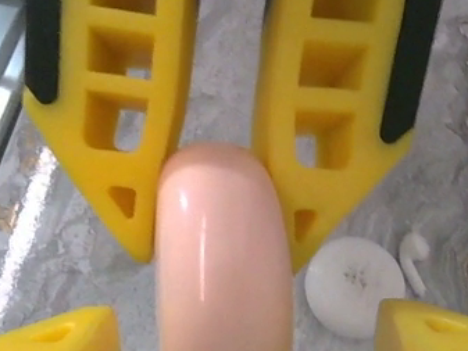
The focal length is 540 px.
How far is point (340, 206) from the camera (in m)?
0.094
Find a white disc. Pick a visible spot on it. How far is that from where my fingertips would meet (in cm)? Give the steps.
Where the fingertips would meet: pixel (248, 329), depth: about 9.3 cm
White disc: pixel (353, 272), depth: about 26.3 cm
Forward = object depth - fingertip depth = 26.3 - 9.3 = 17.0 cm
Right of the fingertips: about 5.3 cm
Down from the fingertips: about 3.7 cm
Total distance = sqrt(forward^2 + right^2 + down^2) = sqrt(17.0^2 + 5.3^2 + 3.7^2) = 18.2 cm
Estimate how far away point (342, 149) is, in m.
0.096
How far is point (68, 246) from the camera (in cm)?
27.4
